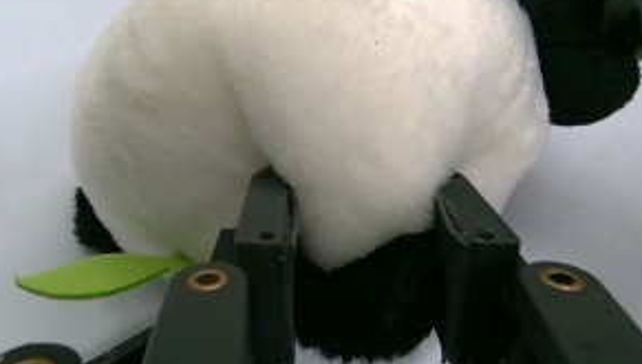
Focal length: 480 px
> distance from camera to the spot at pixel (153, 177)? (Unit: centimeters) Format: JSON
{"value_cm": 11.2}
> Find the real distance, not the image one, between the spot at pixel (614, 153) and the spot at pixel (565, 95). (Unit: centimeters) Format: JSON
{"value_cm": 18.8}
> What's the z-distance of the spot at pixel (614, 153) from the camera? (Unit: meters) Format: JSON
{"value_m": 0.325}
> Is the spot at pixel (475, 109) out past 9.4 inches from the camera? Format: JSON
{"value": false}
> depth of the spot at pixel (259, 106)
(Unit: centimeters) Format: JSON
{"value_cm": 9.0}
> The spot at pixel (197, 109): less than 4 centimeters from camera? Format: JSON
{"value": false}
